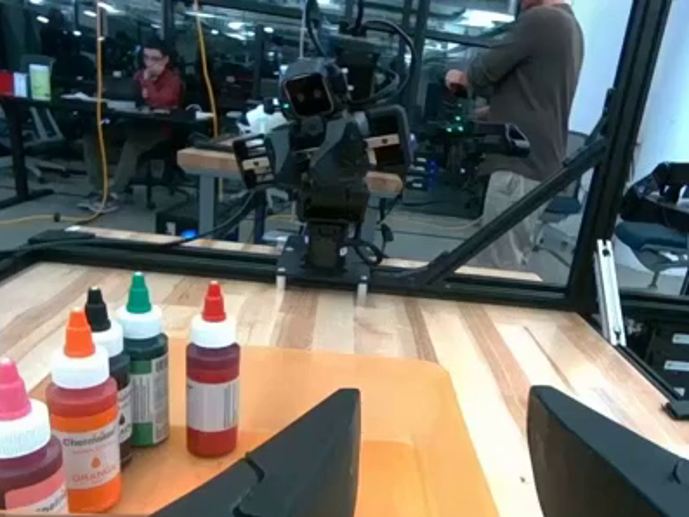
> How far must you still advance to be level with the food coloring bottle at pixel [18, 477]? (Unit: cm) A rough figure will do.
About 10 cm
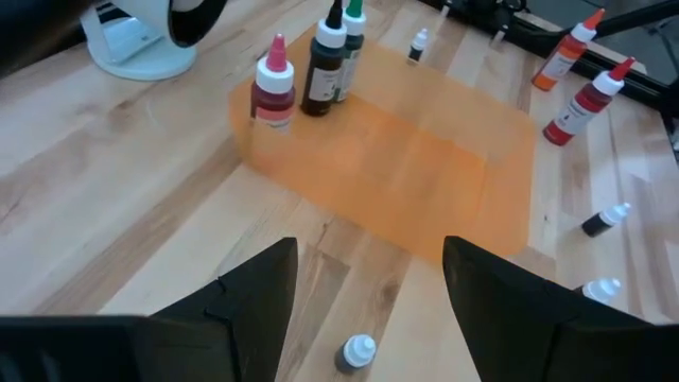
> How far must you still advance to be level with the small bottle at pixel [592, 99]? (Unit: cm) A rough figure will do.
About 33 cm
